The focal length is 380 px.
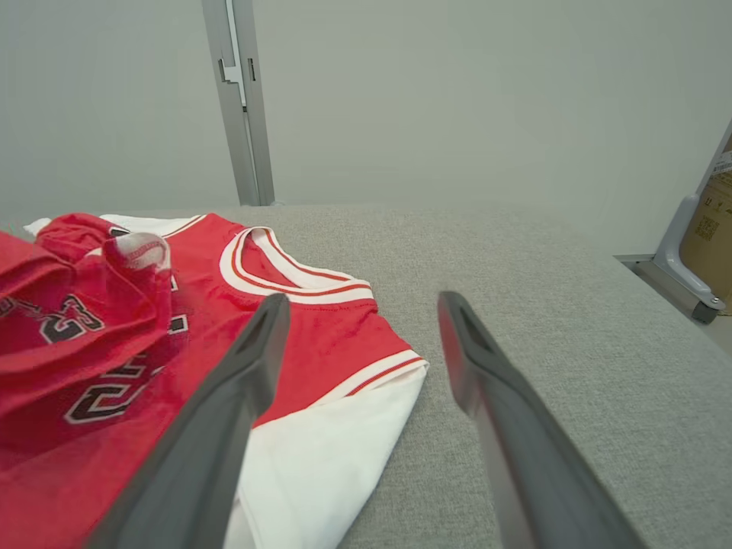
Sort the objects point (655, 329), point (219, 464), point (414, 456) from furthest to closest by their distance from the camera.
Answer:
point (655, 329), point (414, 456), point (219, 464)

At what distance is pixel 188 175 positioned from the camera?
65.7cm

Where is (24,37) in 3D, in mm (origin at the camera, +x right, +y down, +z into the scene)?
(-500, -348, 500)

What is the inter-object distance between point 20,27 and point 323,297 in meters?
0.644

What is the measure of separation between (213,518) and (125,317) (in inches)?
6.81

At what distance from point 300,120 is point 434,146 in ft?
0.829

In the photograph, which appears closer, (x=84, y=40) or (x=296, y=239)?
(x=296, y=239)

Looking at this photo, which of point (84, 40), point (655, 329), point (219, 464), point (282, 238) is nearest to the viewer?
point (219, 464)

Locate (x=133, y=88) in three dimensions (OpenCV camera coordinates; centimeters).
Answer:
(-36.6, -29.4, 56.6)

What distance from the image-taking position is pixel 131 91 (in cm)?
56.8

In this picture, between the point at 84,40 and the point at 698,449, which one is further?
the point at 84,40

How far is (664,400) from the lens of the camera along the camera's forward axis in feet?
0.769

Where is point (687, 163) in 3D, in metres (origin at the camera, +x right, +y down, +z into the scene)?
(0.714, -0.247, 0.835)

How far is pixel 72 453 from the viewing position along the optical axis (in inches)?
6.64

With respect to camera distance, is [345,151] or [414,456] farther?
[345,151]

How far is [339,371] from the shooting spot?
22.1cm

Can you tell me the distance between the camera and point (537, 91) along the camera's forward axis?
68.3 cm

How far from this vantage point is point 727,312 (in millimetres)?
924

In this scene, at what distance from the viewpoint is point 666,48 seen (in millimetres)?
676

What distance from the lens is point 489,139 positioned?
71.9 cm

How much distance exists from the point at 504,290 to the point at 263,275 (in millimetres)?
194

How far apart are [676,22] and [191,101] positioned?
33.49 inches

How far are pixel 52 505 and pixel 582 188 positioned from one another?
94.7 cm
